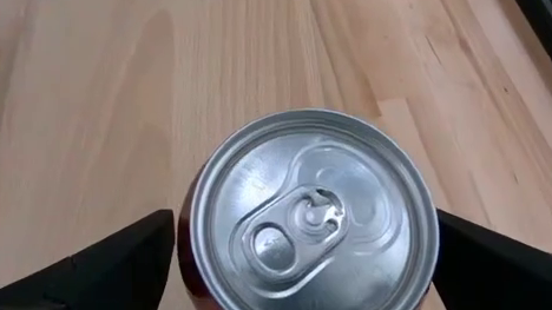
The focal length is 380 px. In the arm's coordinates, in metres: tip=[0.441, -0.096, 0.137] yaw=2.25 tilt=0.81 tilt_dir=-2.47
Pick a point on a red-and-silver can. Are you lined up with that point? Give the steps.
Red-and-silver can: at (308, 223)
Spot straight below the gripper: (301, 221)
Error right in the image ≈ -0.001 m
Error up in the image ≈ -0.008 m
Image right, in the arm's axes = (cos(yaw), sin(yaw)) = (cos(2.25), sin(2.25)) = (-0.628, 0.778)
Image up, in the arm's axes = (-sin(yaw), cos(yaw)) = (-0.778, -0.628)
Move = error right · image right + error up · image up = -0.001 · (-0.628, 0.778) + (-0.008) · (-0.778, -0.628) = (0.007, 0.004) m
Goal = tip + move = (0.441, -0.096) + (0.007, 0.004) = (0.448, -0.092) m
Length of the move = √(0.007² + 0.004²) = 0.008 m
Lined up (within 0.02 m)? 0.008 < 0.02, so yes
